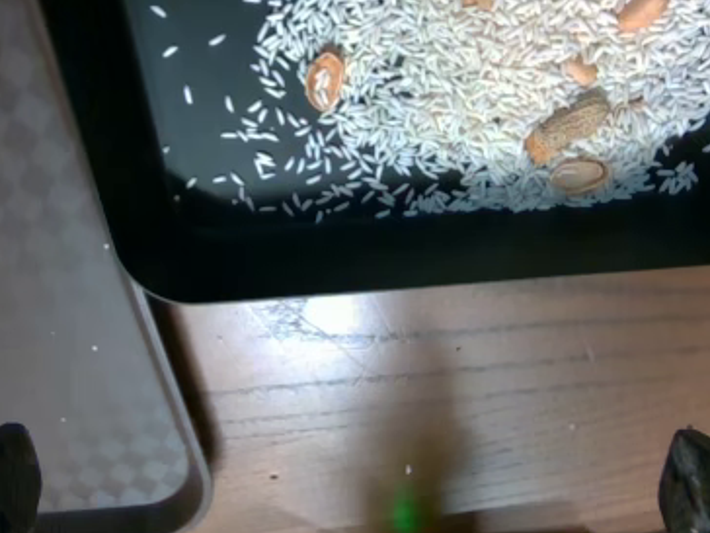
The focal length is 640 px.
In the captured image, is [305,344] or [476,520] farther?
[476,520]

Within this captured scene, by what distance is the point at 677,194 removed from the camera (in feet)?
0.799

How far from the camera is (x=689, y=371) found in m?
0.289

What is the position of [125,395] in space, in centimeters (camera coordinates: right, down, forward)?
(-10.9, 6.1, 30.0)

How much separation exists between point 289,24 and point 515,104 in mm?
85

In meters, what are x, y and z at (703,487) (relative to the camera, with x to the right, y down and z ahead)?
(0.045, 0.028, 0.083)

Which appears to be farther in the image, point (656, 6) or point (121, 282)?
point (121, 282)

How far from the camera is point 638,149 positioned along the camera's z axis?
0.770 ft

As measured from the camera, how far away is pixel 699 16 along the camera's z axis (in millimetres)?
211

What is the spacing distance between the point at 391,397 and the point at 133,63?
0.183 metres

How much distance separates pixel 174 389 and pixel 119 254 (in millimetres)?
86

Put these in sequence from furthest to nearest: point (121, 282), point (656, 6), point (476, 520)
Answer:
point (476, 520), point (121, 282), point (656, 6)

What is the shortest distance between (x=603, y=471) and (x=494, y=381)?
0.082 m

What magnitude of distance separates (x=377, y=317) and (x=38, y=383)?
0.542ft

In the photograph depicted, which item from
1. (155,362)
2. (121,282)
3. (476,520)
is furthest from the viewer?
(476,520)

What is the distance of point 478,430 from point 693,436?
0.228 m

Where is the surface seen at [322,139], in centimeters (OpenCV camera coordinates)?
(-1.2, -4.8, 23.7)

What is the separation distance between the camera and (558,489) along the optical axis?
1.074ft

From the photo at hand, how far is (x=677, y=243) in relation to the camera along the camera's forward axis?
0.755ft

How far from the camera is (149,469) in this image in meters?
0.324

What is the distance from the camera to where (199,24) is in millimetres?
218

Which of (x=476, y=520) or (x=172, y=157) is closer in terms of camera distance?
(x=172, y=157)

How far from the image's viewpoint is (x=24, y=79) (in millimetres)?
229
